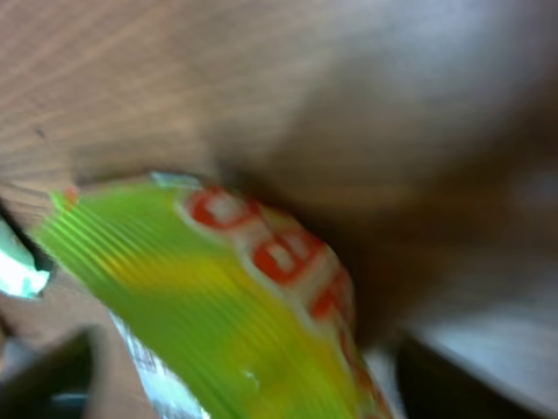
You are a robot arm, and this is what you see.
how far is the green packet at (222, 290) away from the gripper tips
Answer in cm.
Answer:
around 2.3cm
